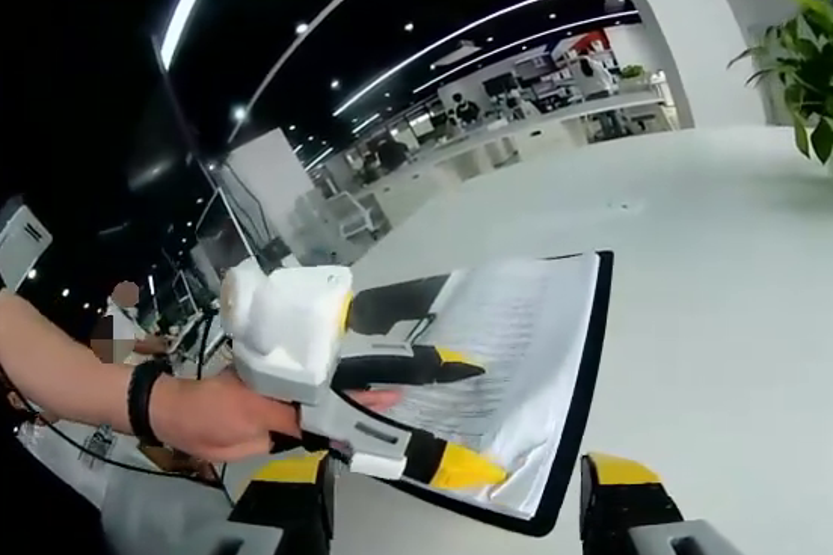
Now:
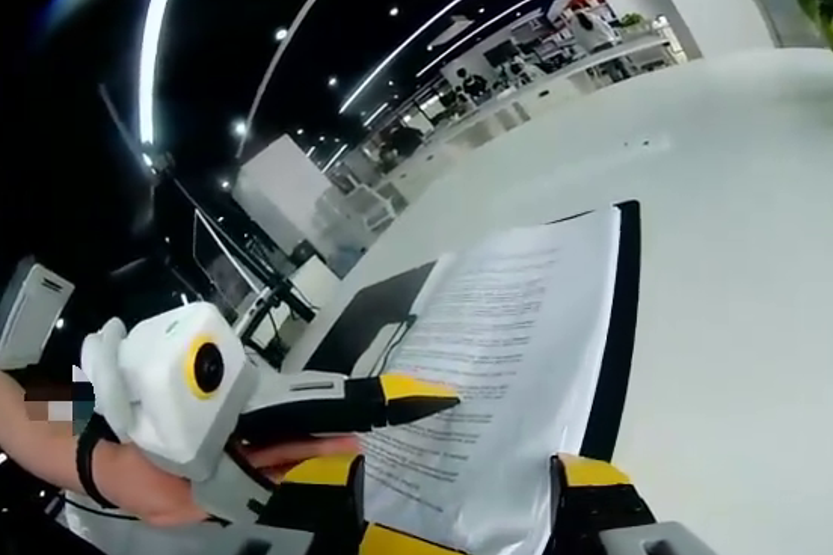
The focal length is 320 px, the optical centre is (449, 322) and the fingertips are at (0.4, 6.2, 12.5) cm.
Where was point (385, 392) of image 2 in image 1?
[441, 357]
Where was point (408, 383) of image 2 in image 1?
[455, 353]
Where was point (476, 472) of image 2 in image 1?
[503, 414]
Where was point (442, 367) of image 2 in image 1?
[467, 348]
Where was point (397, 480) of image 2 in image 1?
[438, 424]
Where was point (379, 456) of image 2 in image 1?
[417, 409]
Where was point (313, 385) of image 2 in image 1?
[389, 345]
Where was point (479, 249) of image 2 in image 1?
[486, 270]
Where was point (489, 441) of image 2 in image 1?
[508, 400]
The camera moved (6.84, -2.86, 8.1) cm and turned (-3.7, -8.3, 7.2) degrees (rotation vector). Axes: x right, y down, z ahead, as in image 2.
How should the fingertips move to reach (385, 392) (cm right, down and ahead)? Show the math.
Match in image 1: (441, 357)
Lens distortion: small
With the camera's turn undone = (441, 357) rotated by (3.7, 8.3, -7.2) degrees = (491, 334)
Parallax in x = 491 − 385 = 106 px
Pixels from centre = 491 − 449 = 42 px
Depth = (focal length × move right − pixels from centre × move ahead) ÷ parallax = (320 × 6.84 − 42 × 8.1) ÷ 106 = (2188.8 − 340.2) ÷ 106 = 1848.6 ÷ 106 = 17.4 cm
Right of the camera ≈ -3.6 cm
Down from the camera ≈ 4.0 cm
From the fingertips = (right, down, depth) − fingertips = (-3.6, 4.0, 17.4) − (0.4, 6.2, 12.5) = (-4.0, -2.2, 4.9) cm
Between the fingers? no
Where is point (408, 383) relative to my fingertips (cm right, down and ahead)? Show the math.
Match in image 1: (455, 353)
Lens distortion: small
With the camera's turn undone = (455, 353) rotated by (3.7, 8.3, -7.2) degrees = (504, 329)
Parallax in x = 504 − 408 = 96 px
Pixels from centre = 504 − 449 = 55 px
Depth = (focal length × move right − pixels from centre × move ahead) ÷ parallax = (320 × 6.84 − 55 × 8.1) ÷ 96 = (2188.8 − 445.5) ÷ 96 = 1743.3 ÷ 96 = 18.2 cm
Right of the camera ≈ -2.4 cm
Down from the camera ≈ 3.6 cm
From the fingertips = (right, down, depth) − fingertips = (-2.4, 3.6, 18.2) − (0.4, 6.2, 12.5) = (-2.8, -2.6, 5.7) cm
Between the fingers? no
